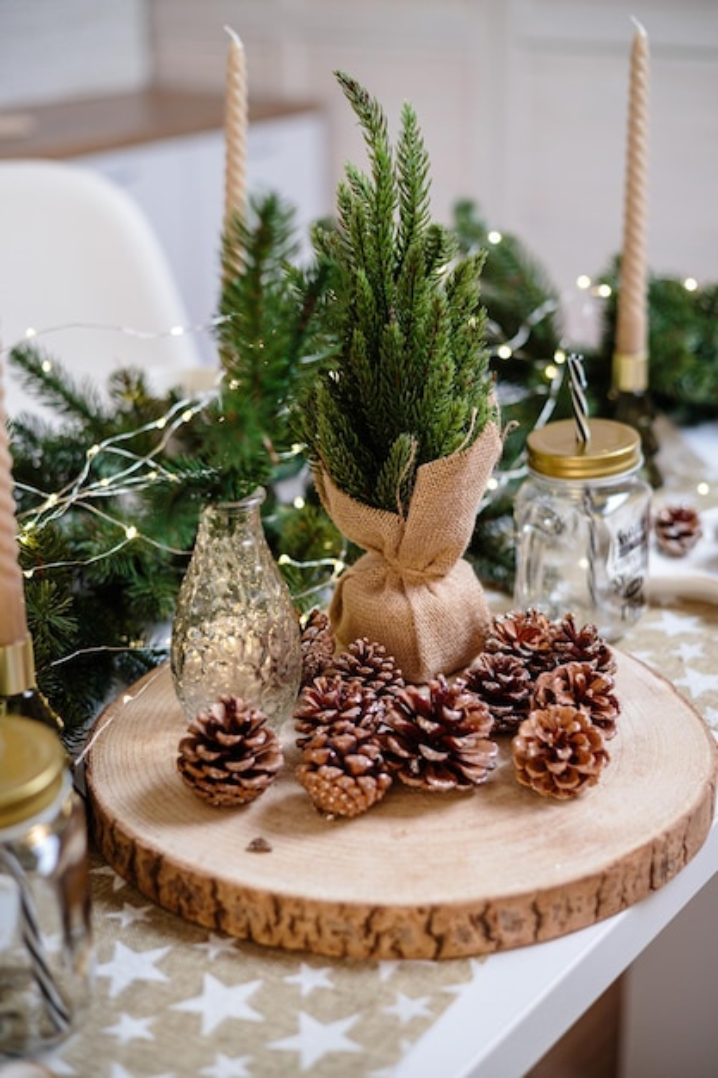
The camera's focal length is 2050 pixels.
**how far away is the glass jar with gold lid at (584, 526) from the camera in this shot**
Looks like 1273 millimetres.

**Is the camera closer to the mercury glass vase at (235, 617) than to the tall cream candle at (634, 229)? Reply YES or NO.**
YES.

**Can you tell me whether the surface at (472, 365) or the surface at (4, 765) is closer to the camera?**
The surface at (4, 765).

**depth from camera for the pine cone at (439, 736)**
1074 millimetres.

**What's the depth of the burlap wrap around pot at (415, 567) in this frame?**
Depth: 1147 millimetres.

**The surface at (38, 756) is less than 2000 millimetres from camera, true? Reply YES or NO.**
YES.

**Less than 550 millimetres between the lens and the surface at (615, 832)? Reply YES or NO.**
NO.

